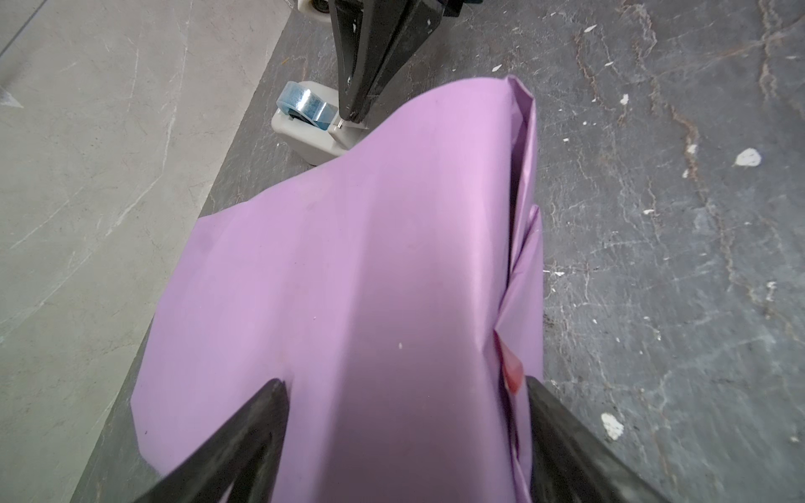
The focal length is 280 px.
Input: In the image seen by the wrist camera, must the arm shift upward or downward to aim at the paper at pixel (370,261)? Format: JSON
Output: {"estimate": "up"}
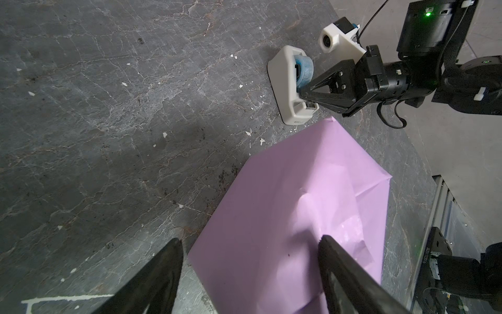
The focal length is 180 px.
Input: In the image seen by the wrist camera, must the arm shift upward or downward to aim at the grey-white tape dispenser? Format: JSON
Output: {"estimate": "up"}
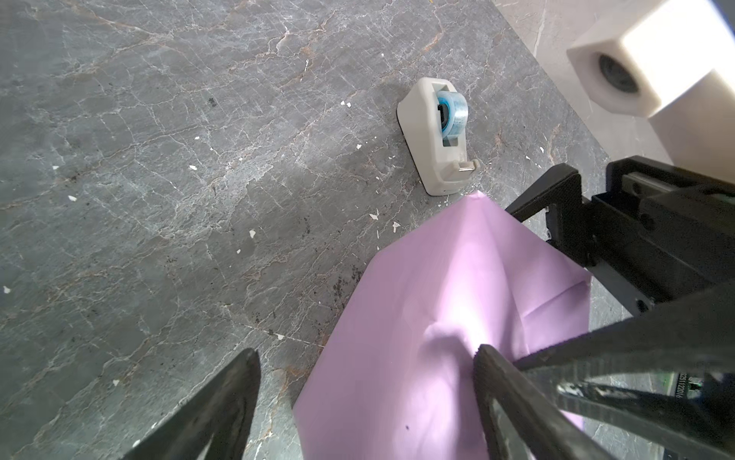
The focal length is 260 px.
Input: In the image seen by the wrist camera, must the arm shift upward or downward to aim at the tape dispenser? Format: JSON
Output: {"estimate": "up"}
